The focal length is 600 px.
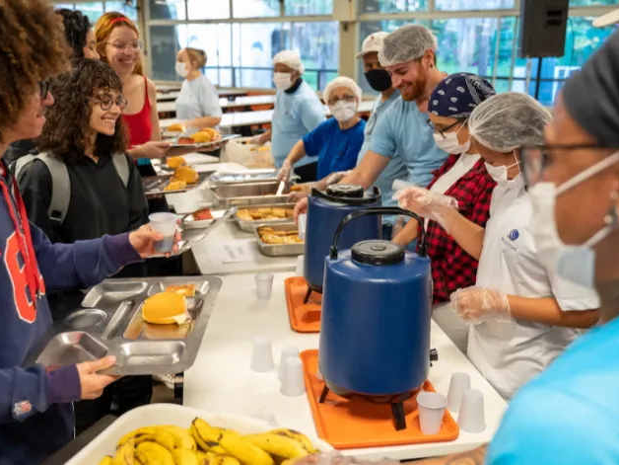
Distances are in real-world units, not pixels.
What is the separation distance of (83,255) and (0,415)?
2.01 ft

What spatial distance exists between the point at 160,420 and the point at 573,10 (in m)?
7.18

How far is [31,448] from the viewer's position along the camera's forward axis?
1.42 metres

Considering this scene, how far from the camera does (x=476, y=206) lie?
2062 mm

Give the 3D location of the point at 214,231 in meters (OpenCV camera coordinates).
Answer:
(-0.50, -0.01, 3.16)

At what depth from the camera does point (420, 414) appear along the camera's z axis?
4.61ft

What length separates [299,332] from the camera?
6.37 ft

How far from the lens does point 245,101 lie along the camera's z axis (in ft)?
28.6

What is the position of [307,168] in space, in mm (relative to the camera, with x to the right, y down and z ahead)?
(-18, -474, 4426)

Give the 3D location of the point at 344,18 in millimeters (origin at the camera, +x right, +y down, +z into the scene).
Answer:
(532, -3249, 9094)

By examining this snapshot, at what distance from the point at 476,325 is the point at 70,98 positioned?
62.0 inches

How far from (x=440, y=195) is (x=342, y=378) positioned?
866 mm

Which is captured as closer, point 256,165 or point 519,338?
point 519,338

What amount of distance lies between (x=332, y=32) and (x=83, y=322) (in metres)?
9.00

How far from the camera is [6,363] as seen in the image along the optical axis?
128 centimetres

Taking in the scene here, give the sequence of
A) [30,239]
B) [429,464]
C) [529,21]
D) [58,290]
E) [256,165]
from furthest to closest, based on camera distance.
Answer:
[256,165] → [529,21] → [58,290] → [30,239] → [429,464]

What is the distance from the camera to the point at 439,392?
1605mm

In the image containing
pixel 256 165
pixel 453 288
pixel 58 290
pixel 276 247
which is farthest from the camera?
pixel 256 165

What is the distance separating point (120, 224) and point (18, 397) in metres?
1.19

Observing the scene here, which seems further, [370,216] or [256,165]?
[256,165]

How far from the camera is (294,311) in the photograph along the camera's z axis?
2.05 meters

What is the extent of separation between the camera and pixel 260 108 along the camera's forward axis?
8.75m

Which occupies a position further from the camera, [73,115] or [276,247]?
[276,247]
